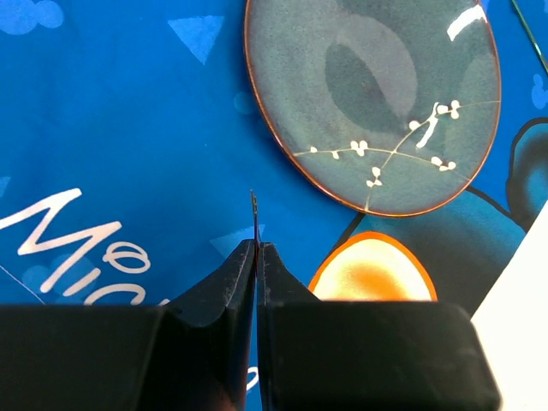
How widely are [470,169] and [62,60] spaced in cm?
28.0

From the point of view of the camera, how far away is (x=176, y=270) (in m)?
0.197

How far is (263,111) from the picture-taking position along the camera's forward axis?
0.192m

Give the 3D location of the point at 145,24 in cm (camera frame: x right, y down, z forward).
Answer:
(-7.4, -11.0, 19.5)

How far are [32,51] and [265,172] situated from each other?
14.3cm

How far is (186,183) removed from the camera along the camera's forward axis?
0.658ft

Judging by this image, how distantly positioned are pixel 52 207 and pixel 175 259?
7.0 centimetres

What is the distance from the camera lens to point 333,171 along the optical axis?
0.716 feet

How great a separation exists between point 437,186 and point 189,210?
178mm

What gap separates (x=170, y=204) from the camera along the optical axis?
0.646ft

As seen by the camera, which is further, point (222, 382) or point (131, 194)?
point (131, 194)

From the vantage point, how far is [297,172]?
226 mm

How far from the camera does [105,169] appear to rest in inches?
7.29

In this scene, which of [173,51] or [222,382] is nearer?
[222,382]

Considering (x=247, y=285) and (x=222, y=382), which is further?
(x=247, y=285)

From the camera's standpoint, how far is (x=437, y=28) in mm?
264

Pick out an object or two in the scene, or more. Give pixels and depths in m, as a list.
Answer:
- plate [376, 94]: 0.248 m

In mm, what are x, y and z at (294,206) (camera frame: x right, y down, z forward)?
(16, -3, 225)
